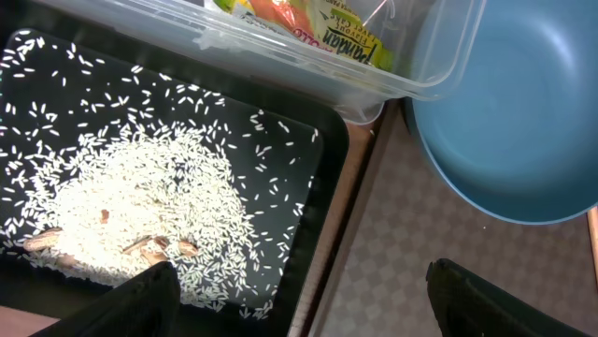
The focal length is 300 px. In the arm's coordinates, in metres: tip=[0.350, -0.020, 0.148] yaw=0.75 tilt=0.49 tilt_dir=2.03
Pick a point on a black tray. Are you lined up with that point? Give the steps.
Black tray: at (38, 291)
Going straight down, the gripper lands at: (271, 213)
Offset right in the picture ≈ -0.167 m
Offset up in the picture ≈ -0.055 m
Picture right, in the arm's axes = (cos(yaw), sin(yaw)) = (cos(0.75), sin(0.75)) = (0.732, 0.682)
Picture up, in the arm's axes = (-sin(yaw), cos(yaw)) = (-0.682, 0.732)
Move = offset right × picture right + offset up × picture up = -0.167 × (0.732, 0.682) + (-0.055) × (-0.682, 0.732) = (-0.085, -0.154) m
Target = tip + move = (0.350, -0.020) + (-0.085, -0.154) = (0.265, -0.174) m
Length of the move = √((-0.085)² + (-0.154)²) = 0.176 m
Lined up (within 0.02 m)? 0.176 ≥ 0.02, so no
